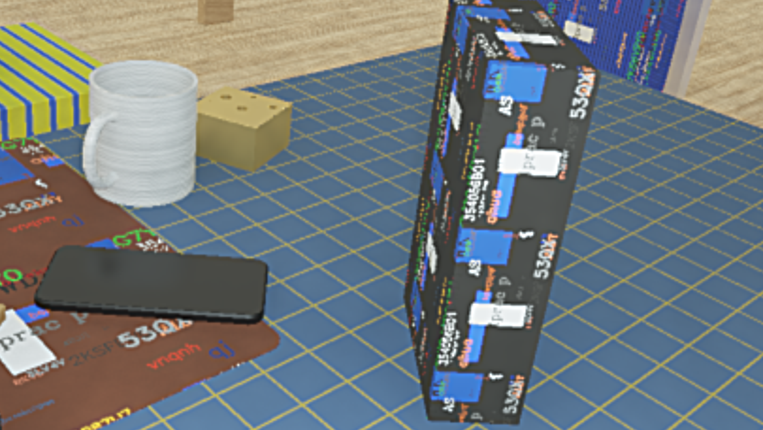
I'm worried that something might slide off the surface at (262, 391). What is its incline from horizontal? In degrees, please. about 0 degrees
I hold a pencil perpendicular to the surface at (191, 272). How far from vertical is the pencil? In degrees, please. about 0 degrees
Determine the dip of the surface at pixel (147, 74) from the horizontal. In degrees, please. about 90 degrees
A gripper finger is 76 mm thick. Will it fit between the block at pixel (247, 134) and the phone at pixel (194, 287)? yes
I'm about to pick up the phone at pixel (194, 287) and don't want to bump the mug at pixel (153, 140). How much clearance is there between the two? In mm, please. about 61 mm
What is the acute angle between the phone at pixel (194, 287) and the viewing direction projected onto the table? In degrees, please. about 83 degrees
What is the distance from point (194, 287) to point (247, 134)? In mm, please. about 215 mm
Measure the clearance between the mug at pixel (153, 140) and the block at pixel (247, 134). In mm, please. about 29 mm
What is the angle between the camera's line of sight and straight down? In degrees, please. about 62 degrees
